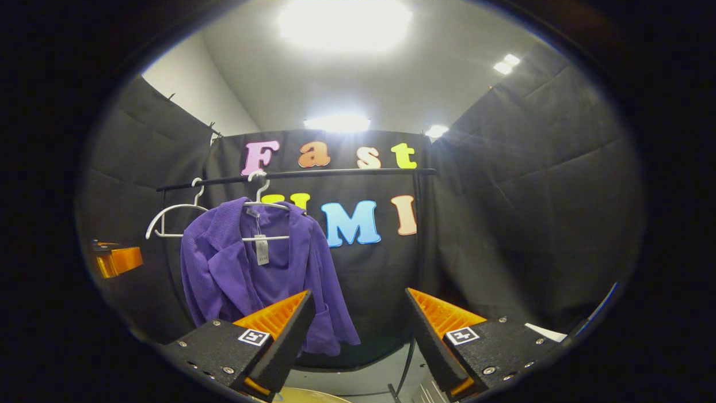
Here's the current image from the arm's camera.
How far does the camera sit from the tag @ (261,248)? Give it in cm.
Around 44.1cm.

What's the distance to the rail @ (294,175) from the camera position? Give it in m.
That's 0.439m.

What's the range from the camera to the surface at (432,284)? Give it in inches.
Around 44.7in.

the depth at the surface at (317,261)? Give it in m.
Estimated at 0.494m.

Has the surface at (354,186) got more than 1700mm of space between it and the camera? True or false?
false

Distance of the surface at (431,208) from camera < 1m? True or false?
false

